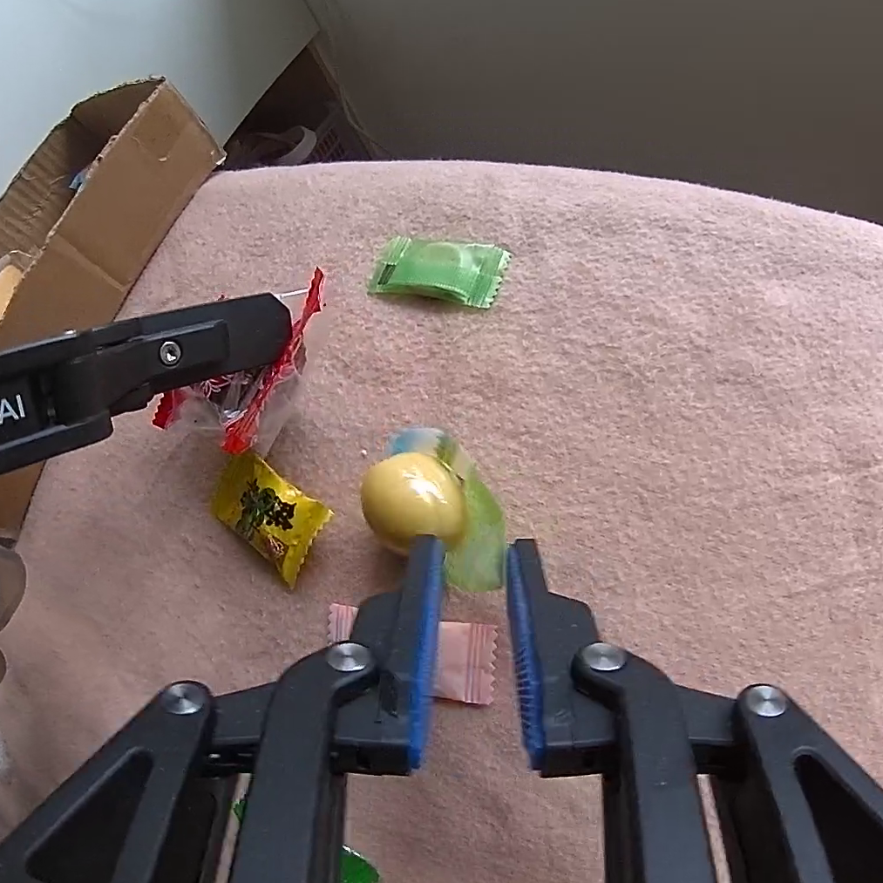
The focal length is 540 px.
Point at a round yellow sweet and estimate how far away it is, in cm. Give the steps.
Location: (409, 493)
Endpoints: (362, 509), (463, 494)
Apparent span = sqrt((463 - 362)^2 + (509 - 494)^2) = 102 px
Actual span ≈ 2.6 cm
Depth = focal length * actual span / apparent span = 540 * 2.6 / 102 = 13.8 cm
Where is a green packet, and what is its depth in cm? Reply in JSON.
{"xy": [443, 269], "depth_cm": 17.6}
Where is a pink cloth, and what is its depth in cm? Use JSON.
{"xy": [845, 462], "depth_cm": 12.3}
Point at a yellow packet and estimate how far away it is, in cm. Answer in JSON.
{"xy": [254, 501], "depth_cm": 16.0}
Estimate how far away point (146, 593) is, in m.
0.169
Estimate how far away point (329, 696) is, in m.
0.067
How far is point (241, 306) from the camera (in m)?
0.125
